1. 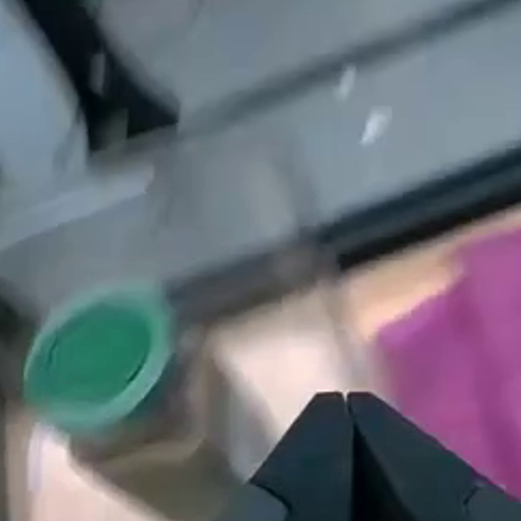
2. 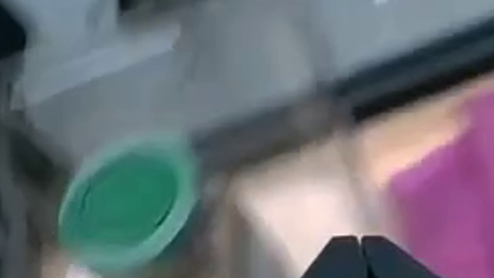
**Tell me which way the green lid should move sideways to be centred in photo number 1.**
Right.

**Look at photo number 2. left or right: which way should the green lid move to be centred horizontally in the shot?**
Right.

